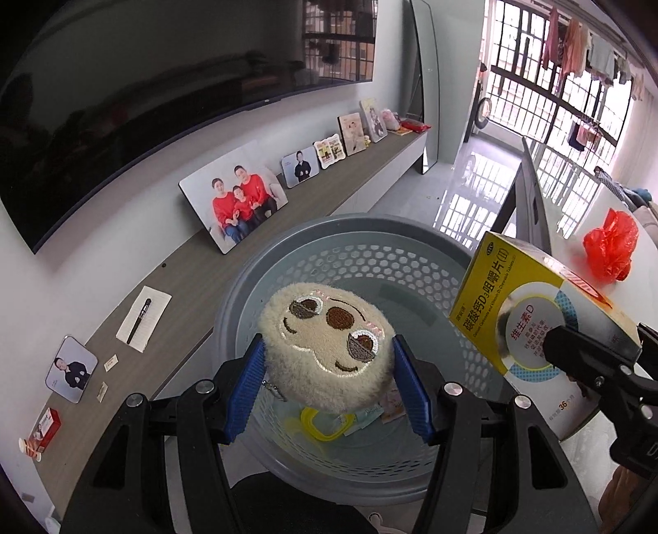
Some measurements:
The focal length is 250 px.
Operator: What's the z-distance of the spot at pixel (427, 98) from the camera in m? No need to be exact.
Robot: approximately 1.5 m
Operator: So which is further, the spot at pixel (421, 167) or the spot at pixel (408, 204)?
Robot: the spot at pixel (421, 167)
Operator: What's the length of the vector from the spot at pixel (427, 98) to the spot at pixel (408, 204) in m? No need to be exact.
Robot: approximately 0.9 m
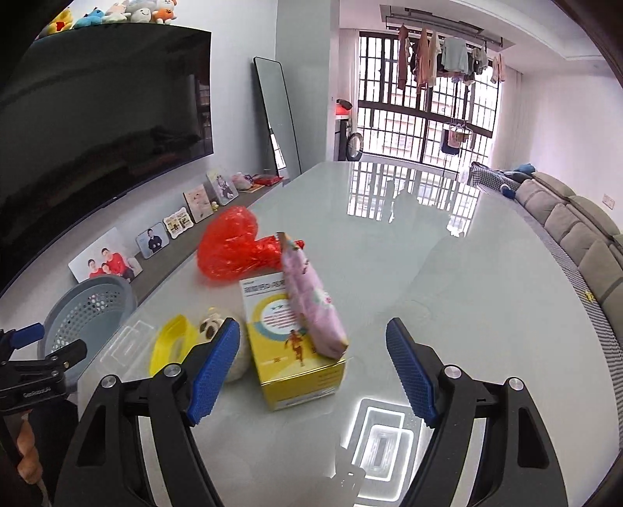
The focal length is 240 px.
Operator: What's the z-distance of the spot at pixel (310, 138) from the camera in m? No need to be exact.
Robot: approximately 2.0 m
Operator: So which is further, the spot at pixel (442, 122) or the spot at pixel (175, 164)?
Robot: the spot at pixel (442, 122)
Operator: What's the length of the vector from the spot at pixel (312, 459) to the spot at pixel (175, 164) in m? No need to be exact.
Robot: approximately 1.3 m
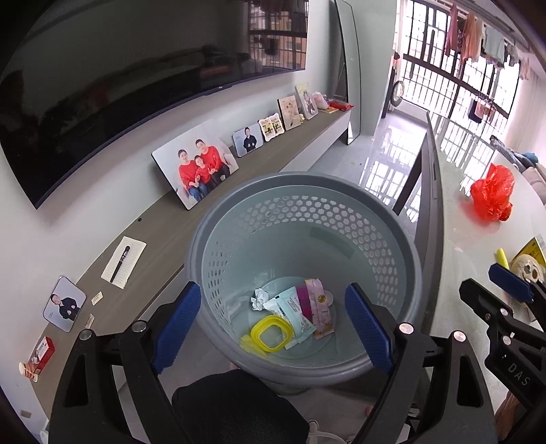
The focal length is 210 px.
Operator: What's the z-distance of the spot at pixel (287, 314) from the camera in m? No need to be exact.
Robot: approximately 0.4 m
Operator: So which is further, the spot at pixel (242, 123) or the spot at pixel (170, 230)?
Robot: the spot at pixel (242, 123)
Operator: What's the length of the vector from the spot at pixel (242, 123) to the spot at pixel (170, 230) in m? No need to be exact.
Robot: approximately 0.6 m
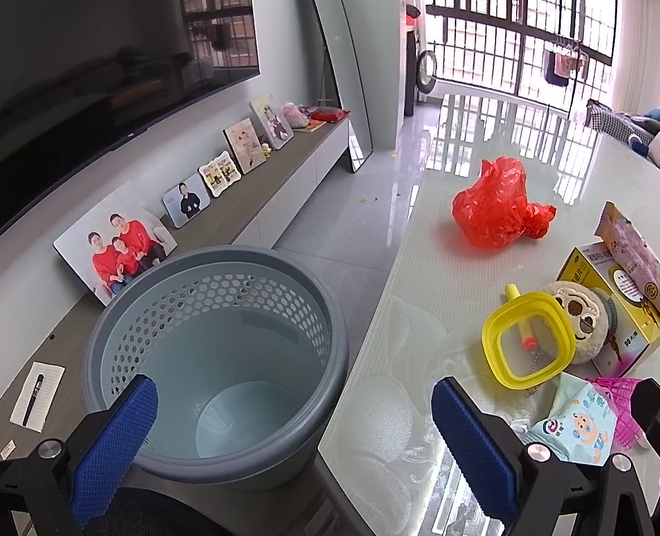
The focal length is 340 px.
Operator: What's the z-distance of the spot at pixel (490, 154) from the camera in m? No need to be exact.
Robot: approximately 0.6 m
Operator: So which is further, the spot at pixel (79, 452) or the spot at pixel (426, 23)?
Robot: the spot at pixel (426, 23)
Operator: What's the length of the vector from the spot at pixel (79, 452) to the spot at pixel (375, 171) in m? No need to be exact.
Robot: approximately 2.2 m
